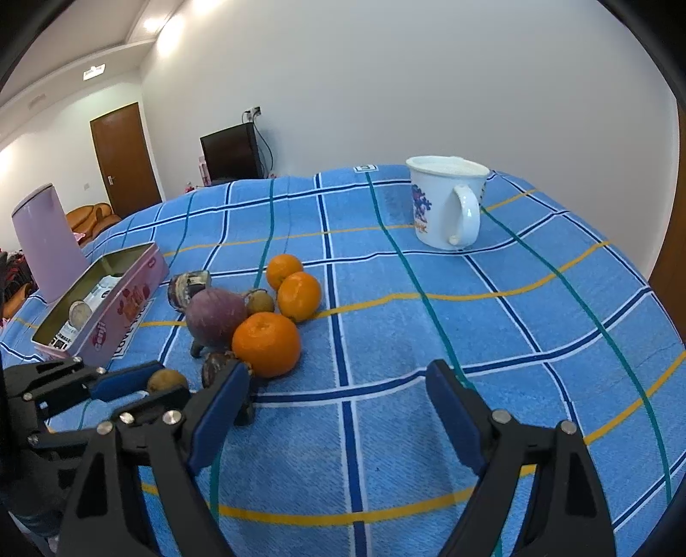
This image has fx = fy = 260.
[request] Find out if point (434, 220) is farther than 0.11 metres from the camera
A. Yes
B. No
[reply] A
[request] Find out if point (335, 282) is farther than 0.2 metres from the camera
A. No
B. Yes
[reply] B
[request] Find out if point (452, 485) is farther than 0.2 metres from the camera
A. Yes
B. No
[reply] B
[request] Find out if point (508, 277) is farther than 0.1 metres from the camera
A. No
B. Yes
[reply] B
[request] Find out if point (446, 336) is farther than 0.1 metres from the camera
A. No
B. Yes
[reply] B
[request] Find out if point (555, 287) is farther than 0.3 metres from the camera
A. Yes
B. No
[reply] B
